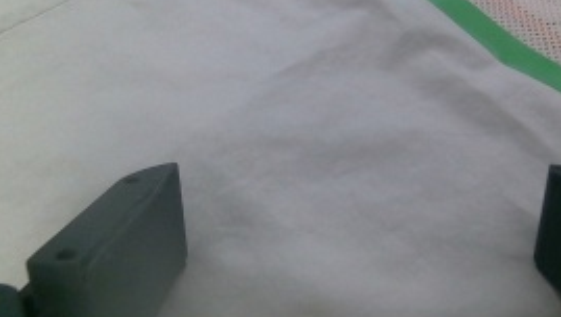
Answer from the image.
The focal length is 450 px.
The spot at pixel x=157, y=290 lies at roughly 3.1 inches from the camera.
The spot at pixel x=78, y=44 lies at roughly 5.3 inches from the camera.
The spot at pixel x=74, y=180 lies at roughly 4.4 inches from the camera.
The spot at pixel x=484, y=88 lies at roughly 4.5 inches from the camera.
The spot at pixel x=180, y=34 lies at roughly 5.2 inches from the camera.
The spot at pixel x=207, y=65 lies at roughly 4.9 inches from the camera.
